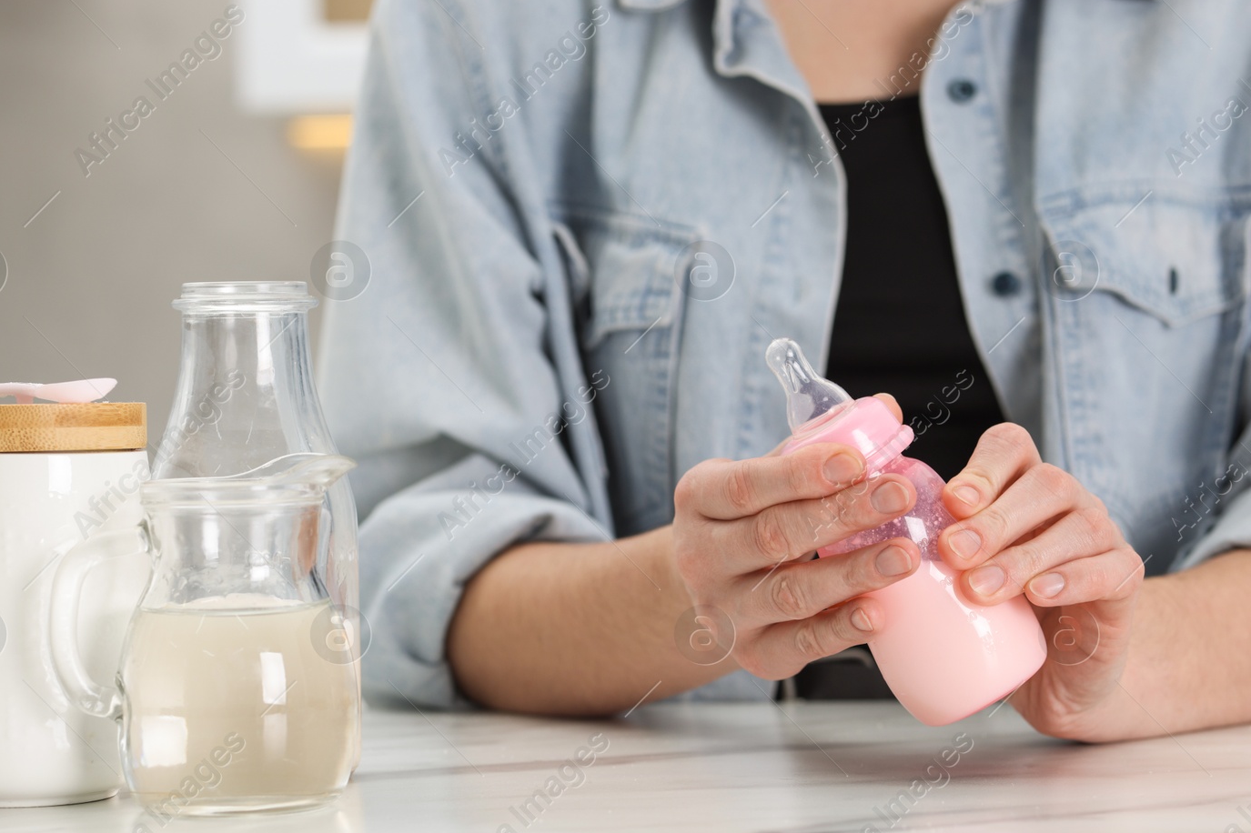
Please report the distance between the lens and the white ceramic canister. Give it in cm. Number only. 78
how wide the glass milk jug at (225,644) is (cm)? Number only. 11
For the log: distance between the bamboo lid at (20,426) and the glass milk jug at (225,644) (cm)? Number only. 12
